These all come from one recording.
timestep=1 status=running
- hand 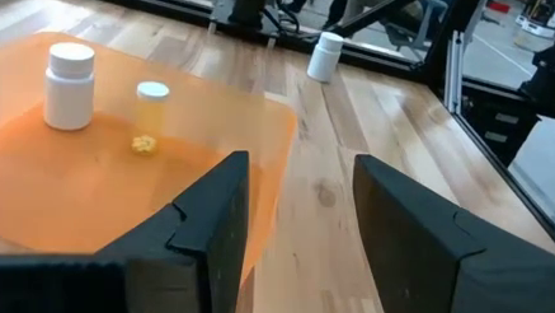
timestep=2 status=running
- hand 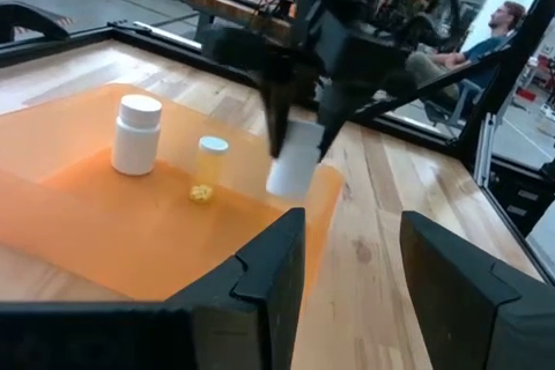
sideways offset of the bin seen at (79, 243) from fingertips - left: 171 mm
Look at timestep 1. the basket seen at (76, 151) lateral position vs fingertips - left: 180 mm
